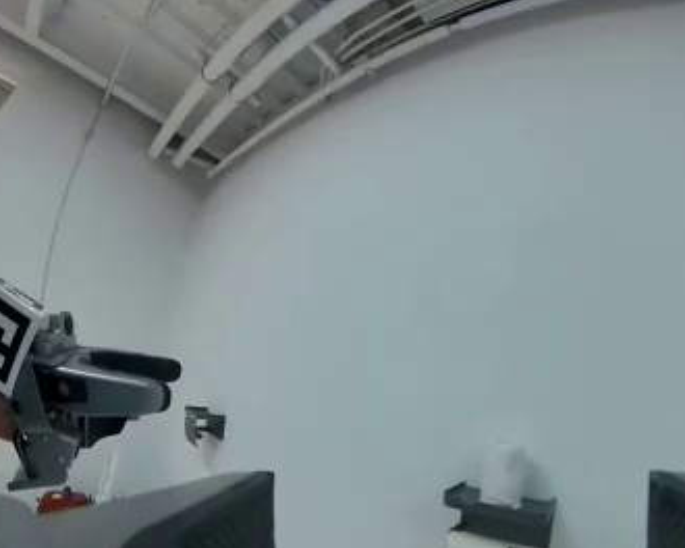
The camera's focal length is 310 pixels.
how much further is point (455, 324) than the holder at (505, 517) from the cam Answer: 27.3 cm
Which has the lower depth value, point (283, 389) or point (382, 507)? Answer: point (382, 507)
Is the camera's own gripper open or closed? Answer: It's open.
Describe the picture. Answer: A wide-angle view looks up at a pale wall and a ceiling with exposed white pipes, with a white object on a dark wall-mounted holder, another dark bracket on the wall, and a second gripper-like device with a black-and-white marker at the left.
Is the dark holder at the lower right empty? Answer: No, a white object is sitting on it.
